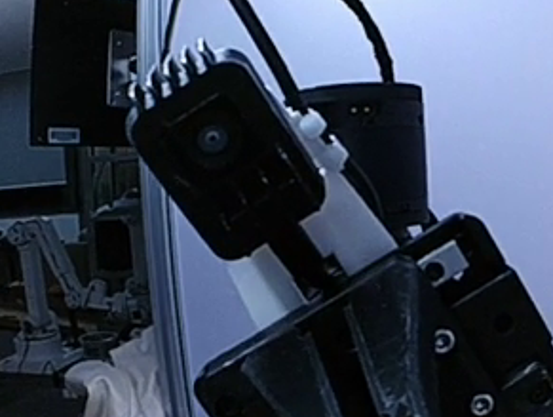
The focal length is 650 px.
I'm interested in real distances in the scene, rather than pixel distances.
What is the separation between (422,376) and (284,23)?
668 millimetres

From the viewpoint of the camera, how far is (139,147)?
0.161 m

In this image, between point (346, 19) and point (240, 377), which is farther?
point (346, 19)

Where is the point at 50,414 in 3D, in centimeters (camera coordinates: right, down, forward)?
(-123.9, 106.9, 321.5)

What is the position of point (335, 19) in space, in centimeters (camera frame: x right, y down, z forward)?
(6.5, -22.1, 73.5)

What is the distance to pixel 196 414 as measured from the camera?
0.818m

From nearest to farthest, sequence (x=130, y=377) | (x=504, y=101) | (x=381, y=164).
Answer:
1. (x=381, y=164)
2. (x=504, y=101)
3. (x=130, y=377)

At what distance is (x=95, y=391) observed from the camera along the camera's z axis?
77.1cm

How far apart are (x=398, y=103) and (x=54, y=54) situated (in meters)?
0.705

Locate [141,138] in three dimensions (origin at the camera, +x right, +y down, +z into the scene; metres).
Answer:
(-0.034, -0.017, 0.159)

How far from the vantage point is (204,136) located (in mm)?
162

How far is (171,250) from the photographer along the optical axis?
0.803 metres

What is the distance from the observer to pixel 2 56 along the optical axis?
430.8 cm

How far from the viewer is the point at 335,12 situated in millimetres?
735

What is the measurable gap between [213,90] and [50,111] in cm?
73.9

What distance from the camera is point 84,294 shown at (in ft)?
4.359

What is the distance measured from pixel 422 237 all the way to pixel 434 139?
0.555 metres

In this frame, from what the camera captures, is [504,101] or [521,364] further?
[504,101]

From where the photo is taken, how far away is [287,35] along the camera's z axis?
75.1 cm

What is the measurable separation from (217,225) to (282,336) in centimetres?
3.4

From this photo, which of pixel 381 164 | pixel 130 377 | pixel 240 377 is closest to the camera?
pixel 240 377

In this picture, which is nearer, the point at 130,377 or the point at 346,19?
the point at 346,19

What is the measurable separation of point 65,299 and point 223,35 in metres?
0.801
